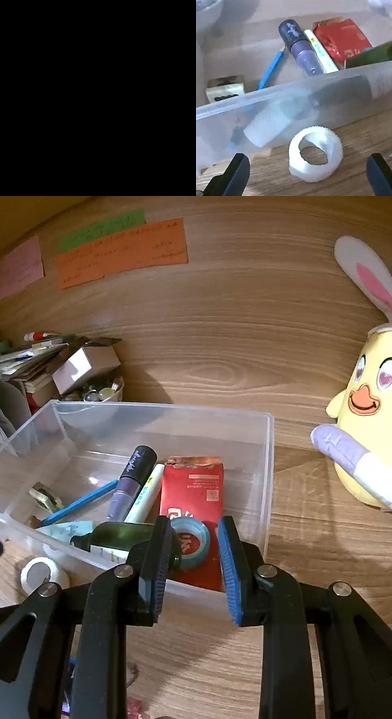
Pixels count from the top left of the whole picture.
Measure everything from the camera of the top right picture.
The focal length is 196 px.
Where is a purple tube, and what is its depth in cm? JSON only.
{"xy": [300, 49], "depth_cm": 20.2}
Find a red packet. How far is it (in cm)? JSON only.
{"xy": [340, 38], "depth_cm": 22.3}
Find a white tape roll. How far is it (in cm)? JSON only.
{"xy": [316, 154], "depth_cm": 15.9}
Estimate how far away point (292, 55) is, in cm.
20.8
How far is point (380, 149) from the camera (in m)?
0.17
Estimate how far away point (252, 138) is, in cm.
13.1
